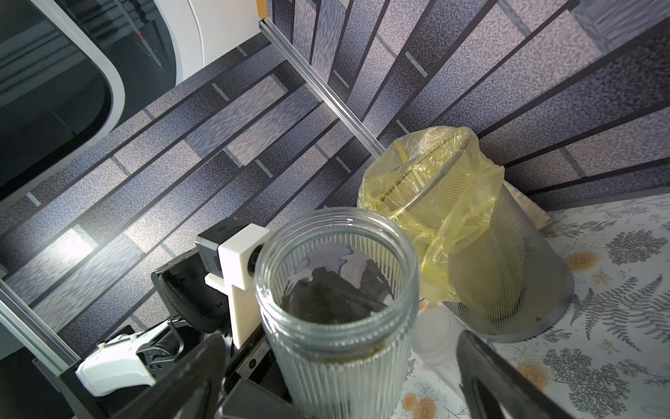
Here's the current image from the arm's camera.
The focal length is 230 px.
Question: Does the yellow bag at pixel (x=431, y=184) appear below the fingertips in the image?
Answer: no

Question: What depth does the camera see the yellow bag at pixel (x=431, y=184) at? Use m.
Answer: ~0.30 metres

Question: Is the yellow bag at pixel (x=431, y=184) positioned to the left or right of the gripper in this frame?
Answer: right

